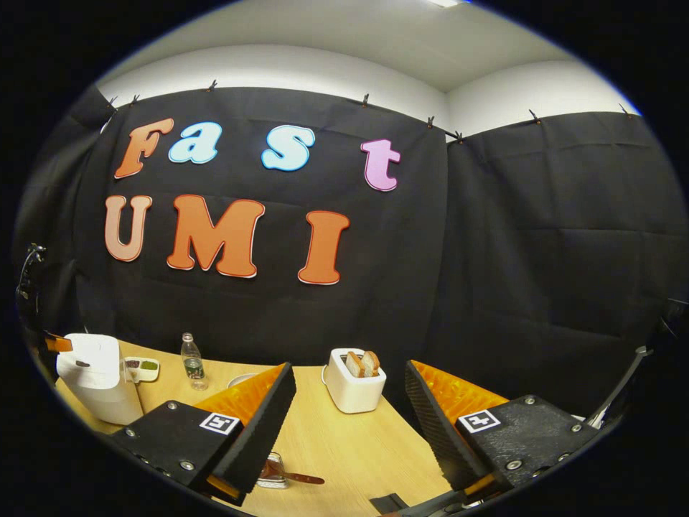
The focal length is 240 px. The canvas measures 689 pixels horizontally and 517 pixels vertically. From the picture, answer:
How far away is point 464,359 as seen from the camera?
73.4 cm

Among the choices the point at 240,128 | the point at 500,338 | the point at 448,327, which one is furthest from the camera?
the point at 448,327

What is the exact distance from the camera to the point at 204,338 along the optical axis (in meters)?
0.743

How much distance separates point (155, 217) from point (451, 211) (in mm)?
1266

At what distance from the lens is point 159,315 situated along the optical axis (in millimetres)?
680

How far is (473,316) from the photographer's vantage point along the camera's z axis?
0.771m

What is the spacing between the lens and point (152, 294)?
667mm

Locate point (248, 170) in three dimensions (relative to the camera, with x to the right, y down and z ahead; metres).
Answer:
(-0.352, -0.366, 0.746)

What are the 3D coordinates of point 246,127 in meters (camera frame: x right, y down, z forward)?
(-0.389, -0.588, 0.720)

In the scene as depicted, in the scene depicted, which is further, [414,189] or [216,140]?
[414,189]

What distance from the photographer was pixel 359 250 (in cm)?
89.2

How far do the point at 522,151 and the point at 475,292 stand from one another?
0.730 metres

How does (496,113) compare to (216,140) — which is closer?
(216,140)

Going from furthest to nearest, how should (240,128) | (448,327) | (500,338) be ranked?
(448,327)
(240,128)
(500,338)

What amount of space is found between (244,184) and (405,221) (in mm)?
655

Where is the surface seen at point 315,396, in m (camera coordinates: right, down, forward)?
(-0.092, 0.482, 0.595)

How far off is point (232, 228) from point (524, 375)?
1.168 metres

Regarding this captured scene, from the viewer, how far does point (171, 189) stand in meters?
0.661

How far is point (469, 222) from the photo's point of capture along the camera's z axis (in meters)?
0.886

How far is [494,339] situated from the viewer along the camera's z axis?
656 mm

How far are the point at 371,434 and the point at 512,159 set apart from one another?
122.5 centimetres

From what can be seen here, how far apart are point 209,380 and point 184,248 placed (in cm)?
53.2

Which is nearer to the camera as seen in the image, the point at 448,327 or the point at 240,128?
the point at 240,128
